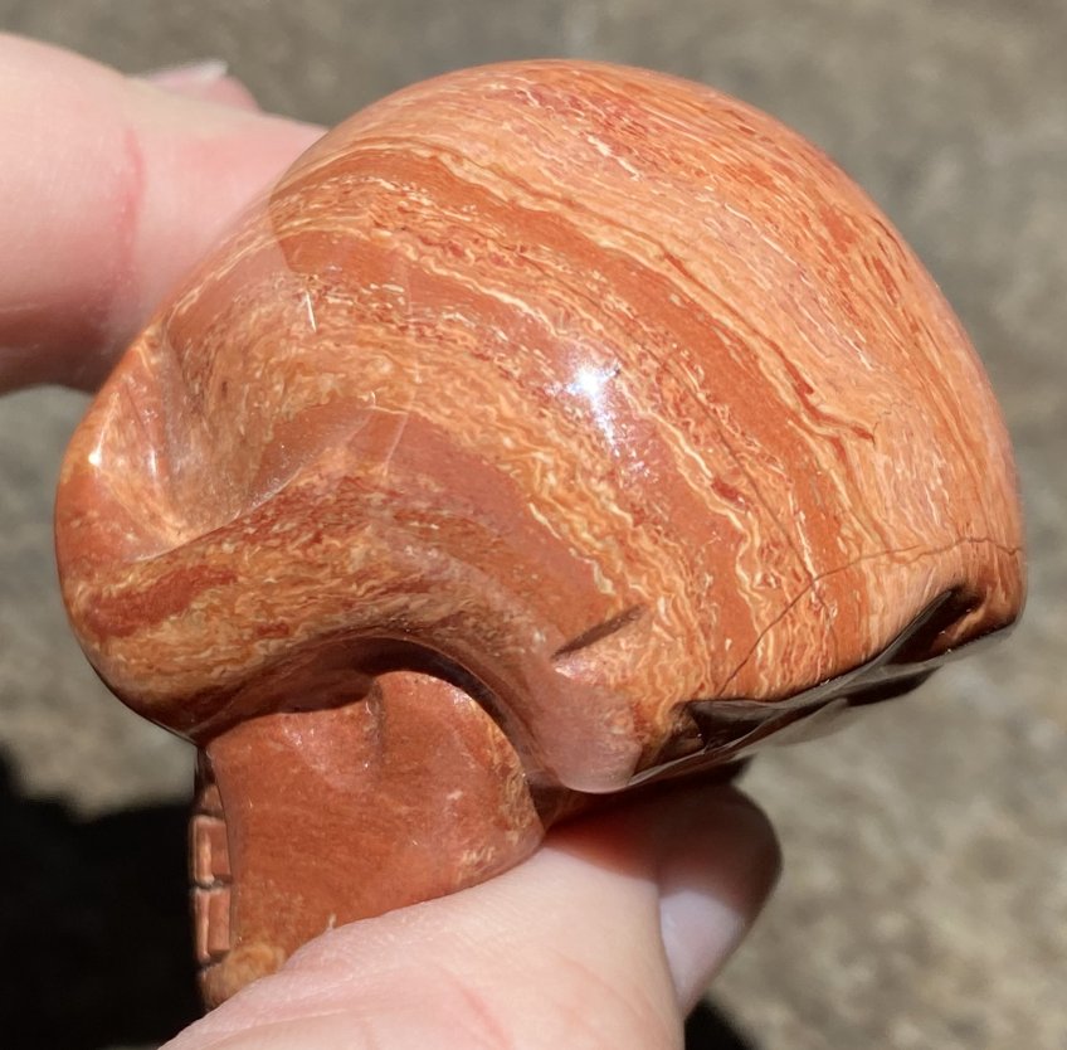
**How far do you reckon the carved stone skull at <525, 485> is from pixel <897, 277>? Use inches. Leave out the unit.**
1.0

**How far does the camera sit from the carved stone skull at <525, 485>? Use inches. Leave out the unit.**
4.1

**Camera-to-pixel <897, 277> range? Use inches. Leave out the unit.**
4.4

**Taking 3 in as the threshold, is pixel <420, 739> beyond it from the camera? (yes/no)**
Yes.

**depth of pixel <521, 756>
Use inches. Leave out the unit.**
4.4

**For this image, determine the depth of pixel <607, 496>. Use inches. Leave out the unit.**
4.1

